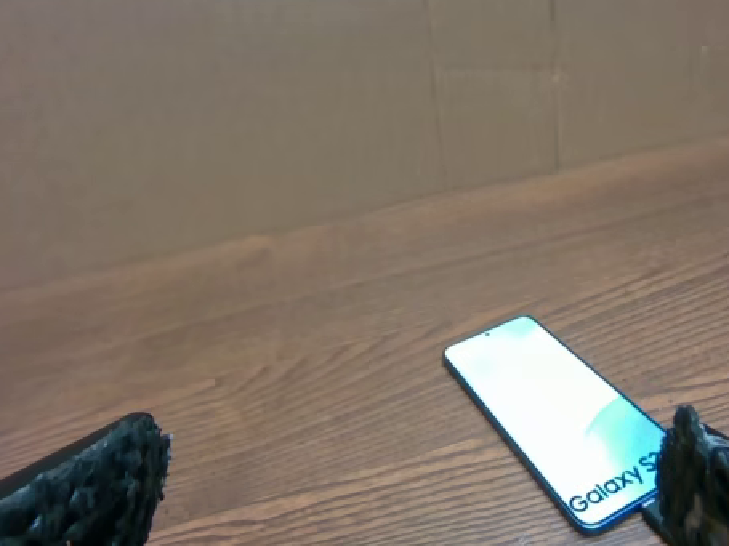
whats the distance gripper tips -> the phone
Reply in plain English.
Answer:
Distance from the claw tips to the phone is estimated at 223 mm.
